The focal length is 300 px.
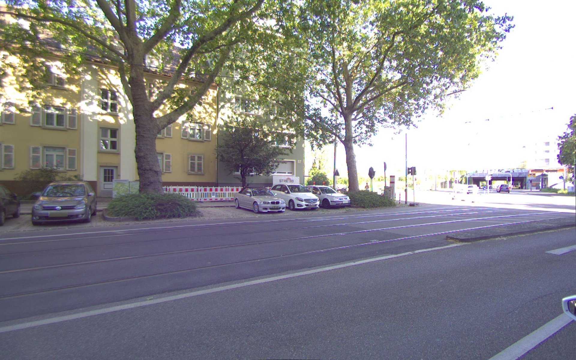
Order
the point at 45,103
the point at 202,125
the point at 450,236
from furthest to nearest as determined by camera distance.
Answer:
1. the point at 202,125
2. the point at 45,103
3. the point at 450,236

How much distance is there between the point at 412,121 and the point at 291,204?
15.2 m

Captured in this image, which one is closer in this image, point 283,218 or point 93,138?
point 283,218

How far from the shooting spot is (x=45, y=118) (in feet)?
70.7

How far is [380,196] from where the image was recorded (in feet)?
69.3

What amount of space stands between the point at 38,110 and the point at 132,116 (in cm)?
1268

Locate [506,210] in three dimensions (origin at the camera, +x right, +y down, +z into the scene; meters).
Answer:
(11.58, 1.46, 15.80)

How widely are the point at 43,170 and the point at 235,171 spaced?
14326mm

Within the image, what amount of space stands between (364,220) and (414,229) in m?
2.34

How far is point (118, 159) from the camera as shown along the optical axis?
77.3ft

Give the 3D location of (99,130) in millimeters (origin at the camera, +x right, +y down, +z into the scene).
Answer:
(-14901, -3854, 23042)

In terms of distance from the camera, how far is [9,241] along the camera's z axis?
6928mm

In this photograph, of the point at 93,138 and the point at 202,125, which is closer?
the point at 93,138

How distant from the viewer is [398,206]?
61.8 ft

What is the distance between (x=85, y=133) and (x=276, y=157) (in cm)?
1664

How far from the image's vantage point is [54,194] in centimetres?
1131

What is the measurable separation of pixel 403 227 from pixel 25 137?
2514cm

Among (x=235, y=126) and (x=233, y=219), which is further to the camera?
(x=235, y=126)

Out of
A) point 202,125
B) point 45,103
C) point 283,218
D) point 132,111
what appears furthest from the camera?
point 202,125

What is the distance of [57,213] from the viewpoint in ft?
34.9

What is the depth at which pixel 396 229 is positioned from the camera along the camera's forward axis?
9051 mm

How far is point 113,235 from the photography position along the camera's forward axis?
25.9ft

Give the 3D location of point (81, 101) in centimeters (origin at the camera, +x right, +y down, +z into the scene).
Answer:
(-1577, -588, 2228)
